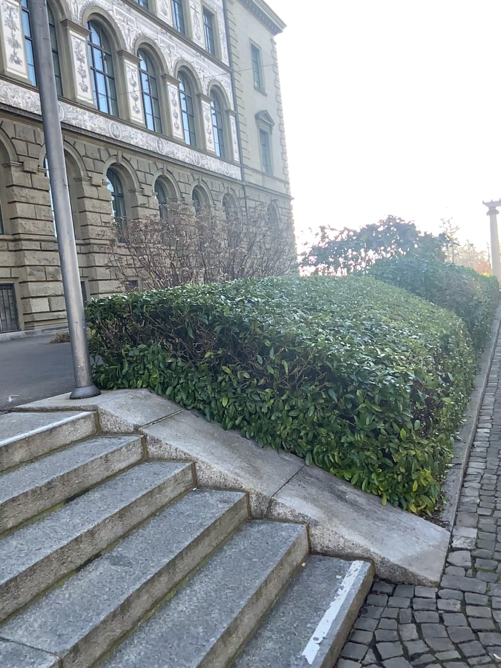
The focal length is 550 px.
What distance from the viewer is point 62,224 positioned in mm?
3750

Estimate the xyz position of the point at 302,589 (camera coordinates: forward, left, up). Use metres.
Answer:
(2.56, -0.25, -1.21)

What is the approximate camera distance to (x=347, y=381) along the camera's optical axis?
3.47 meters

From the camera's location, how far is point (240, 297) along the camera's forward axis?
4.14m

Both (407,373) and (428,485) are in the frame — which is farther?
(407,373)

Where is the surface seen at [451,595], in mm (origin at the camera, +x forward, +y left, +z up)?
(2592, -945, -1255)

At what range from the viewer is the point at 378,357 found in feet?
12.2

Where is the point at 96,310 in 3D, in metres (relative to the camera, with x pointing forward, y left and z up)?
(4.23, 1.17, 0.12)

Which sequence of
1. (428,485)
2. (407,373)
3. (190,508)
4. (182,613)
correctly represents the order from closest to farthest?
(182,613) < (190,508) < (428,485) < (407,373)

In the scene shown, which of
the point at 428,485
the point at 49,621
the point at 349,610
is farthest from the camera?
the point at 428,485

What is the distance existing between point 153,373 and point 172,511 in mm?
1337

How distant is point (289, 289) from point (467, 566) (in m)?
2.51

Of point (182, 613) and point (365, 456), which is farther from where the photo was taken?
point (365, 456)

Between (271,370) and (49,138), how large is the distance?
2146 millimetres

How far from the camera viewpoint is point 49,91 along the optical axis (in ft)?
12.3

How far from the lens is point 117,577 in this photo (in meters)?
2.21

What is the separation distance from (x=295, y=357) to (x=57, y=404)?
1.64m

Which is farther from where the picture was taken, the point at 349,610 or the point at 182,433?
the point at 182,433

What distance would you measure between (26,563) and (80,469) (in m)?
0.70

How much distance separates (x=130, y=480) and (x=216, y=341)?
1205mm

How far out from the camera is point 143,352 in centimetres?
403

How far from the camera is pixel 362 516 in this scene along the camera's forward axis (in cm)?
309

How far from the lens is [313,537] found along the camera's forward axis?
2.88m
